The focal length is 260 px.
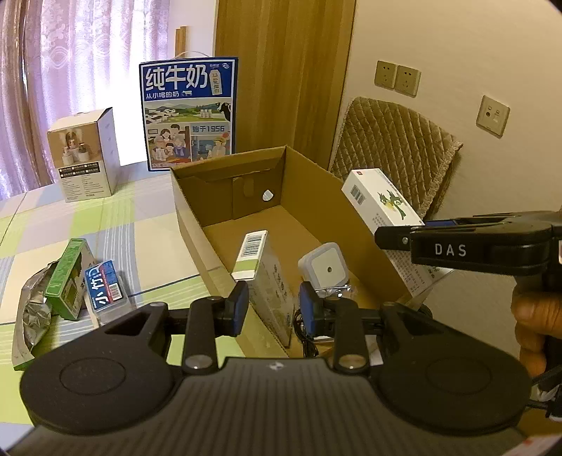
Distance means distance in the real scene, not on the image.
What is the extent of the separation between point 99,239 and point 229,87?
0.416 meters

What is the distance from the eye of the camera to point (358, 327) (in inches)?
3.08

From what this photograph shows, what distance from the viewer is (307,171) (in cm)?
42.9

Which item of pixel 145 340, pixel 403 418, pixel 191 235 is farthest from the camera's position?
pixel 191 235

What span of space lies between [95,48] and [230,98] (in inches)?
43.30

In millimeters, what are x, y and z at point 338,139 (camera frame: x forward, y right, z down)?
(982, 243, -335)

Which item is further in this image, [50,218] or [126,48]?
[126,48]

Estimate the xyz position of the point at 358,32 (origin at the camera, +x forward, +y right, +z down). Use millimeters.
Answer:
(725, 296, -688)

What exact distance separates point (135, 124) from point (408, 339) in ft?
5.076

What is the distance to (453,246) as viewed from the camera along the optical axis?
0.112 meters

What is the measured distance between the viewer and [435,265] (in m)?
0.126

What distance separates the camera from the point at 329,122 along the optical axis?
94.9cm

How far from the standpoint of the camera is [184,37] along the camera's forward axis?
0.783 m

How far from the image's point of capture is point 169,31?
101.1 cm

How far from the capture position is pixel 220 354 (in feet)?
0.924

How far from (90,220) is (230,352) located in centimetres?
39.7

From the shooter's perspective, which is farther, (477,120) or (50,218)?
(477,120)

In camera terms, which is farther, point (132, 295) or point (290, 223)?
point (290, 223)

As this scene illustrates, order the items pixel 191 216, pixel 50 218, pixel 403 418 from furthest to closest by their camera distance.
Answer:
1. pixel 50 218
2. pixel 191 216
3. pixel 403 418

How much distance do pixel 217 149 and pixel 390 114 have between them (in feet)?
1.716

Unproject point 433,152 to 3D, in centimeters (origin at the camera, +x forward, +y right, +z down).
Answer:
(60.0, 42.6, -19.3)

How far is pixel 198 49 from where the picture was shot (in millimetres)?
689

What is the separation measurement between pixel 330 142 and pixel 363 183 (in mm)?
848
